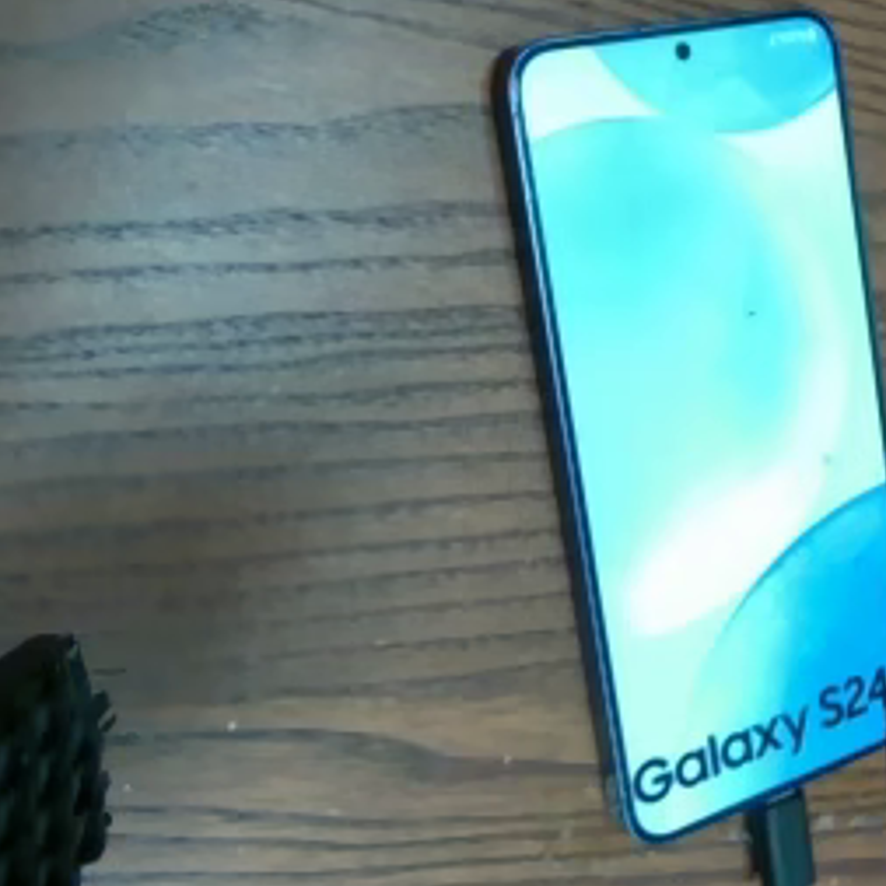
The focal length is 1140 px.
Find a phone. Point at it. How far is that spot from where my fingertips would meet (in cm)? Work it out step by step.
Where the fingertips would meet: at (452, 702), depth ~ 9.5 cm
Phone: at (705, 425), depth ~ 22.6 cm
Ahead = object depth - fingertip depth = 22.6 - 9.5 = 13.1 cm
Right of the fingertips ~ 4.9 cm
Down from the fingertips ~ -0.9 cm
Distance = sqrt(ahead**2 + right**2 + down**2) = sqrt(13.1**2 + 4.9**2 + (-0.9)**2) = 14.0 cm
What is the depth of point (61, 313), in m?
0.19
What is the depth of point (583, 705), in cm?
22.7
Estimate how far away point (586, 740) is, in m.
0.23
